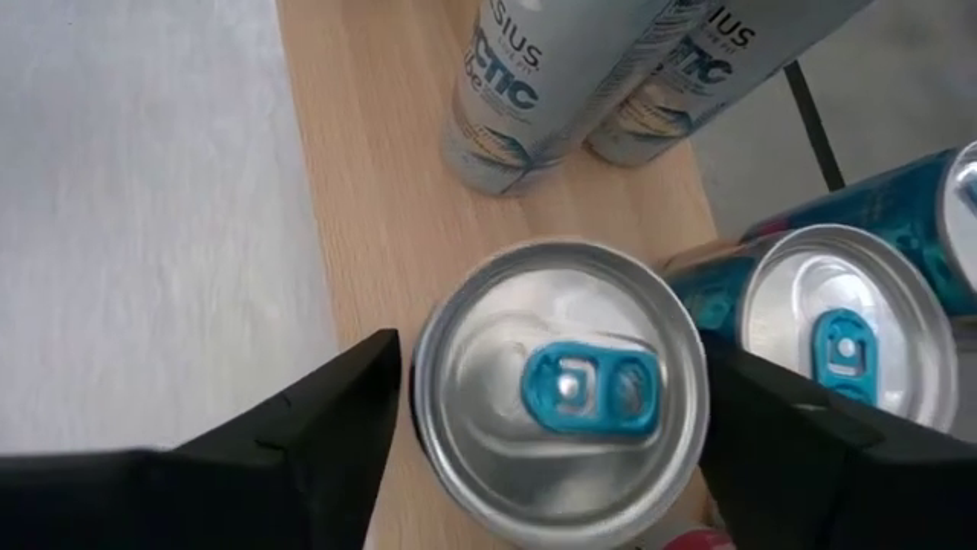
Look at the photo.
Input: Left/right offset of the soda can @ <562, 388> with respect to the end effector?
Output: 3 millimetres to the right
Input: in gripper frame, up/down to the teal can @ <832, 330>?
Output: 8 millimetres up
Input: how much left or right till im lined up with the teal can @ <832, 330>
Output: 63 millimetres to the right
